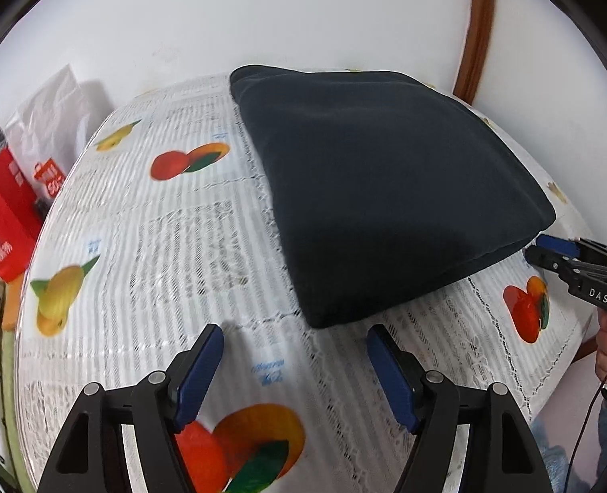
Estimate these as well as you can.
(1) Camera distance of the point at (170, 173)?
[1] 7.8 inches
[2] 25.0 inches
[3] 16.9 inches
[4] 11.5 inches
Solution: 1
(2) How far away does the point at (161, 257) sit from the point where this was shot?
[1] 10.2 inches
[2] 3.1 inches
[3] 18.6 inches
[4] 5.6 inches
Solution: 4
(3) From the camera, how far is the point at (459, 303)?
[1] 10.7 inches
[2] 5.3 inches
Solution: 2
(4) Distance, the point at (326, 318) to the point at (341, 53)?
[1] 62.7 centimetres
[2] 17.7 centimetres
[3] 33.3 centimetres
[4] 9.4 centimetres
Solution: 1
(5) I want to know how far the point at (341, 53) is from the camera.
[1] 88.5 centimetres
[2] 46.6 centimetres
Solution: 2
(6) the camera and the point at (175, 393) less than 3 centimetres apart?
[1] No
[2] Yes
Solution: 1
